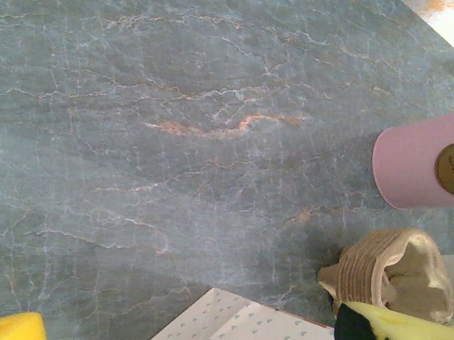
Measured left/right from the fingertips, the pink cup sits 9.5 inches to the right.
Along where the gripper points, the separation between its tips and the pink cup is 11.0 inches.
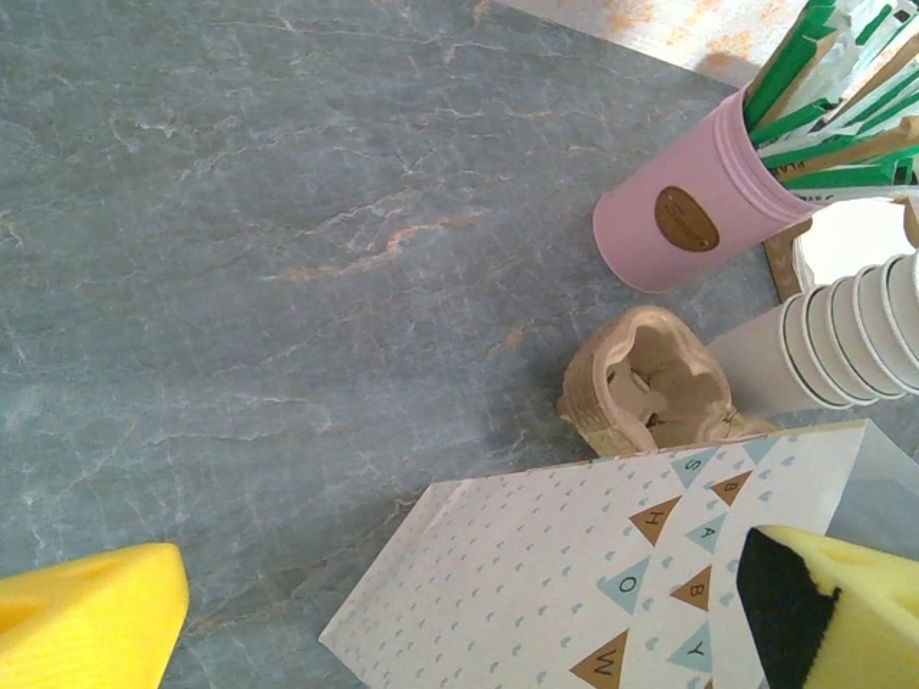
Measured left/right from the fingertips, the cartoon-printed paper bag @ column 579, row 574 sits 1.5 inches to the right.
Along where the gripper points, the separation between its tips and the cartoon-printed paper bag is 2.3 inches.
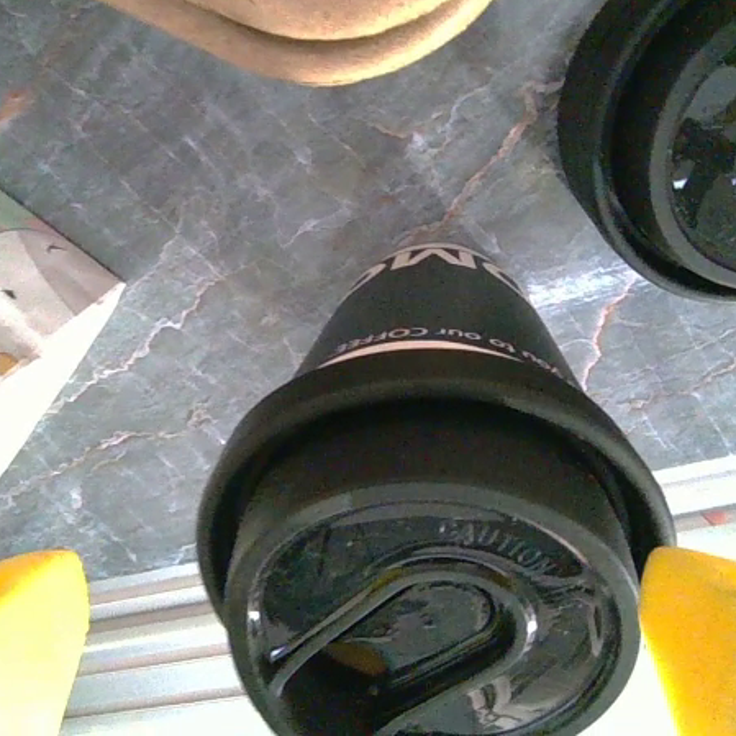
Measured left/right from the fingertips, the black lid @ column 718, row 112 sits 3.0 inches to the right.
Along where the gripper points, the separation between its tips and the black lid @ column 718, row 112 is 2.9 inches.
